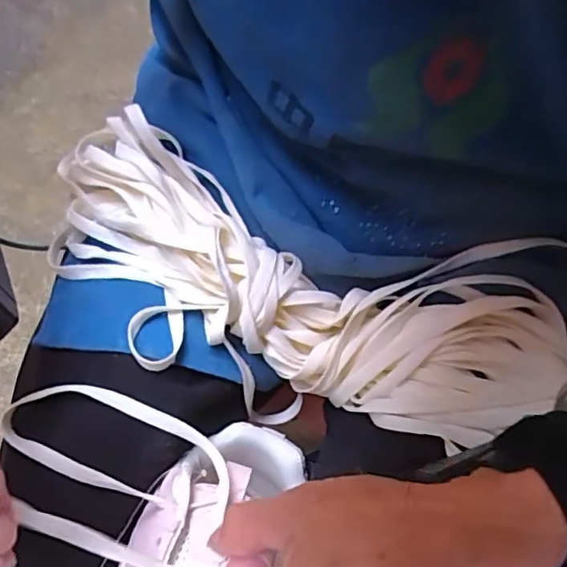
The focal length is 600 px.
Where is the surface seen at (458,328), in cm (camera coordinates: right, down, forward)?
(9.6, 2.7, 33.2)

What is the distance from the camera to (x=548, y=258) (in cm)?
35.1

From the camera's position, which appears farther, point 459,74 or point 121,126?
point 121,126

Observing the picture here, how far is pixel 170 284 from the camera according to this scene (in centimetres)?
34.9

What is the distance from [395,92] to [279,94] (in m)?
0.068

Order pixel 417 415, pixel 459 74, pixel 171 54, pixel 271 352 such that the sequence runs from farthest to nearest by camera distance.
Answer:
pixel 171 54
pixel 271 352
pixel 417 415
pixel 459 74

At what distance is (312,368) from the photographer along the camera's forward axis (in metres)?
0.355

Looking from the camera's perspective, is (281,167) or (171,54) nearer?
(281,167)

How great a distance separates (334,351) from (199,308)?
83mm

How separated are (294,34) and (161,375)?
6.95 inches

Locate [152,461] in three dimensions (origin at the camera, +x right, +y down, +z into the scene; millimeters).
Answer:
(-73, 99, 316)

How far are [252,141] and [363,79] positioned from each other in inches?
4.20

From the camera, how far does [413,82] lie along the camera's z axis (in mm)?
276

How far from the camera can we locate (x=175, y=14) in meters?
0.403

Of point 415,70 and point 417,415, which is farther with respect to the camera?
point 417,415

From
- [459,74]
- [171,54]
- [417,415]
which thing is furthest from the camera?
[171,54]

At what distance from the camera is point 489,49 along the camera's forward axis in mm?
267

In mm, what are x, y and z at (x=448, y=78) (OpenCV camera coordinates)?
(69, -83, 273)

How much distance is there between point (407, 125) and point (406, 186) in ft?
0.190

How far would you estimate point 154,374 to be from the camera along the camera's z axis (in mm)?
321

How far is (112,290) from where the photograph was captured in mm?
350

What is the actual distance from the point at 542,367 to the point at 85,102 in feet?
2.673

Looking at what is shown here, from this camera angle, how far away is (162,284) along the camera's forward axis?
1.150 ft
